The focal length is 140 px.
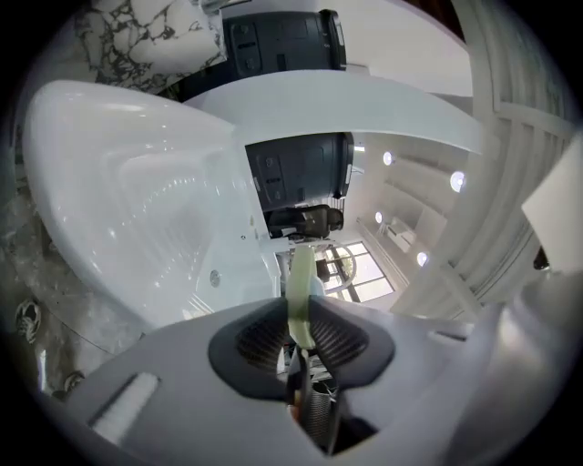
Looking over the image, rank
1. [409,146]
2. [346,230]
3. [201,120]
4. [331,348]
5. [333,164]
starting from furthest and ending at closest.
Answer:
[346,230] > [409,146] > [333,164] > [201,120] > [331,348]

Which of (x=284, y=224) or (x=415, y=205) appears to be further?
(x=415, y=205)

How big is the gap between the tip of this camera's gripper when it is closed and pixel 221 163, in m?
0.368

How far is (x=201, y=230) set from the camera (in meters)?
0.357

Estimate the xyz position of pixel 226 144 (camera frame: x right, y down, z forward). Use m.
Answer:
(-0.176, -0.233, 0.305)

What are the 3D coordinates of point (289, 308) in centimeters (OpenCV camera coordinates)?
(-0.3, 6.2, 10.5)

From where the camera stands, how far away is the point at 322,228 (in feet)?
4.639

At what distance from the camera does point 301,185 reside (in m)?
0.835

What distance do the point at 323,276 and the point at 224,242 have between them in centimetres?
276.7

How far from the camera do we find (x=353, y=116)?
35.6 cm

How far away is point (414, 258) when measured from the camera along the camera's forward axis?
4.379 metres

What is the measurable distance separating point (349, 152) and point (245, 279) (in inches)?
32.14

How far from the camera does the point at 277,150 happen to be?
0.657m

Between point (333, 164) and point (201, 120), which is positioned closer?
point (201, 120)

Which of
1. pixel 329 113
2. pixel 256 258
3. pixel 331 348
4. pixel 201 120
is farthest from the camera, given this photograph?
pixel 256 258

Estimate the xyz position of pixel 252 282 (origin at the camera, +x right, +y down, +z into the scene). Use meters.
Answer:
(-0.176, 0.218, 0.567)

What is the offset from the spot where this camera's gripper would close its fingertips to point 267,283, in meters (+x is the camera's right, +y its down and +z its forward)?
(-0.124, 0.175, 0.478)

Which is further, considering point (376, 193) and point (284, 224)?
point (376, 193)

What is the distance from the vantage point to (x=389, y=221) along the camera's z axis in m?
5.496

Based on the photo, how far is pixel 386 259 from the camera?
5206mm

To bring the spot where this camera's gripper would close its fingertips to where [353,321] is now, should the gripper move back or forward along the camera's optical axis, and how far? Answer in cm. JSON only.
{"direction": "back", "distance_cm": 4.4}

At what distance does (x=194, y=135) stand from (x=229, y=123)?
15.5cm

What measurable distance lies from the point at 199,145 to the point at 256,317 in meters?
0.314

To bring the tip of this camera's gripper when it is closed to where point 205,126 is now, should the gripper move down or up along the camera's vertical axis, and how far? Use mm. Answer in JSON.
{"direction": "up", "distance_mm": 252}

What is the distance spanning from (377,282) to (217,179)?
6.389m

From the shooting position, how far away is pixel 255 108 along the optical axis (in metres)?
0.324

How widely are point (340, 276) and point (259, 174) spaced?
5.753 m
